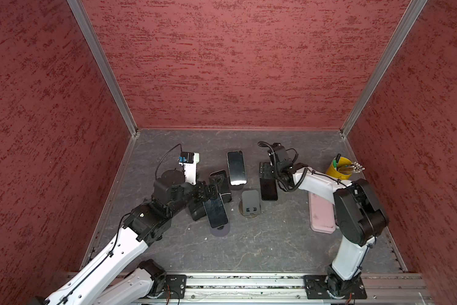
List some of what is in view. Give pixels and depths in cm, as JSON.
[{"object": "aluminium front rail", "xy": [198, 287], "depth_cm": 76.6}, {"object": "round base phone stand", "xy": [222, 230], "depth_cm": 87.9}, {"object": "bundle of coloured pencils", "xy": [355, 167], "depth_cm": 86.4}]
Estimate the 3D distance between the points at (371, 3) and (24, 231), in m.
1.31
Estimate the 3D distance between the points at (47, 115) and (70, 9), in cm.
40.0
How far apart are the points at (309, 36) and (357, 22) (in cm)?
17.6
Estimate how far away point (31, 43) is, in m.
0.62
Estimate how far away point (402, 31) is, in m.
0.84
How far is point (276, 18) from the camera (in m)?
0.82
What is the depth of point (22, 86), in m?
0.60
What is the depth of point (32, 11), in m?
0.63
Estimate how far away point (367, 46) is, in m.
0.91
